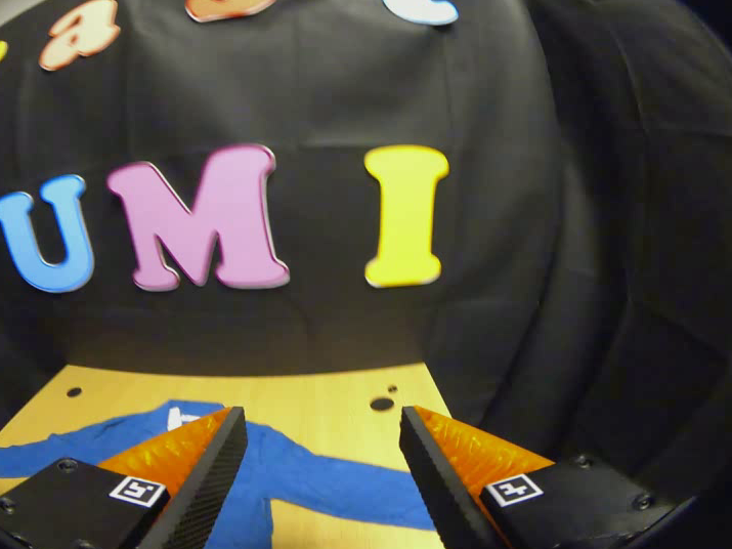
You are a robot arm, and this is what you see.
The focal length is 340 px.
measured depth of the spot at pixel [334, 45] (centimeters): 45.5
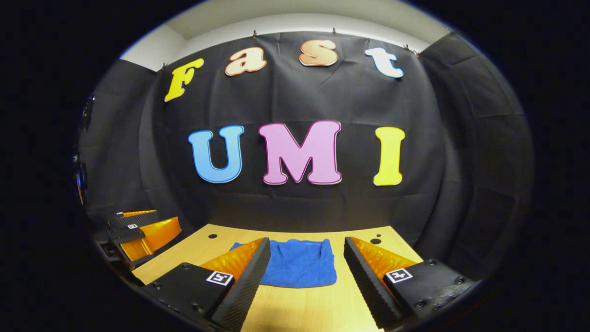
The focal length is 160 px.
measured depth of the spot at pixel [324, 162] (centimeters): 65.9
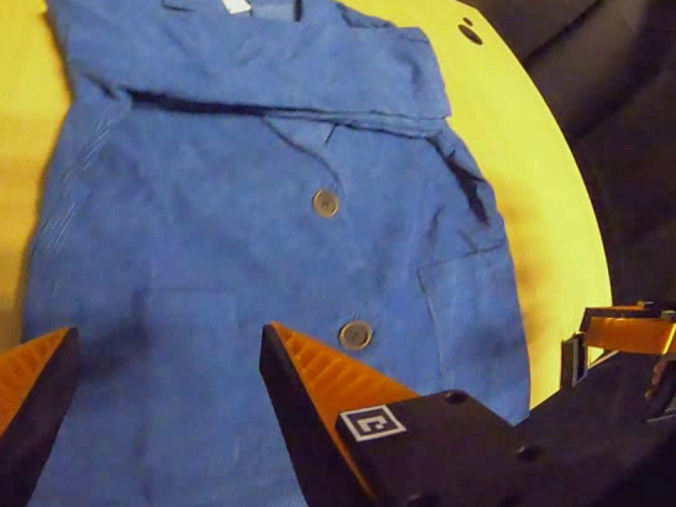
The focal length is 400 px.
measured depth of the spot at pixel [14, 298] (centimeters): 17.9
